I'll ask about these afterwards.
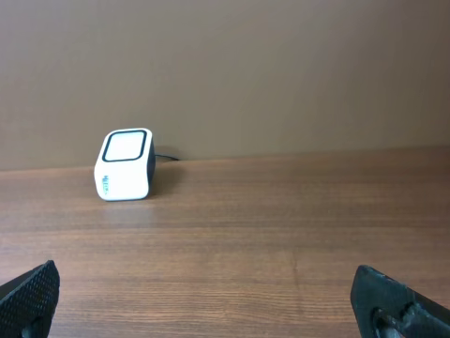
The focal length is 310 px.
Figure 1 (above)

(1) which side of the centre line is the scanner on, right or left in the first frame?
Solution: left
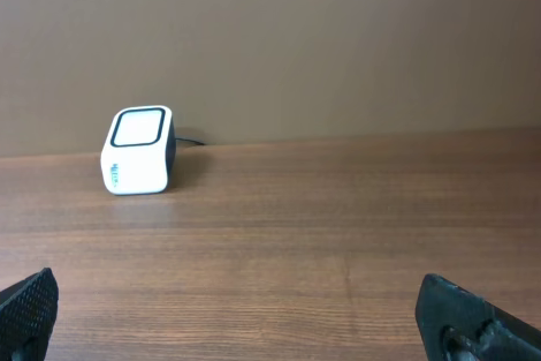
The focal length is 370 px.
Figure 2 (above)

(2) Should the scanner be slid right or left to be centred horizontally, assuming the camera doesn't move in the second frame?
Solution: right
